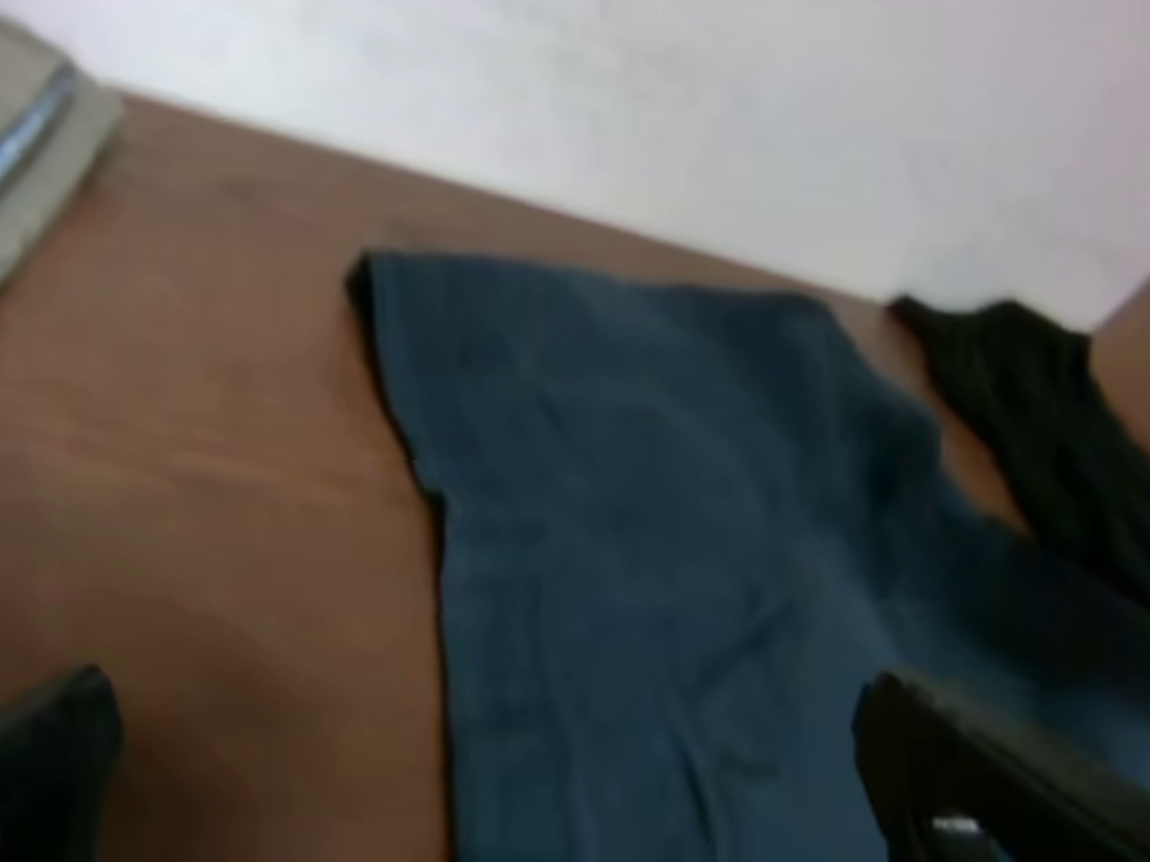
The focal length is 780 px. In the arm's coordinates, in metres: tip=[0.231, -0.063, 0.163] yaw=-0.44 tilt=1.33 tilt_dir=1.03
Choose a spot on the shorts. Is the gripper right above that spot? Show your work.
Shorts: pixel (681, 527)
Where the gripper would land: below the image
Gap right in the image: about 0.176 m
Gap up in the image: about 0.228 m
Image right, in the arm's axes = (cos(yaw), sin(yaw)) = (cos(-0.44), sin(-0.44)) = (0.905, -0.426)
Image up, in the arm's axes = (-sin(yaw), cos(yaw)) = (0.426, 0.905)
Move = gap right * image right + gap up * image up = 0.176 * (0.905, -0.426) + 0.228 * (0.426, 0.905) = (0.256, 0.131) m
Target = tip + move = (0.231, -0.063) + (0.256, 0.131) = (0.487, 0.068) m
Distance to move = sqrt(0.256^2 + 0.131^2) = 0.288 m
Lined up (within 0.02 m)? 0.288 >= 0.02, so no
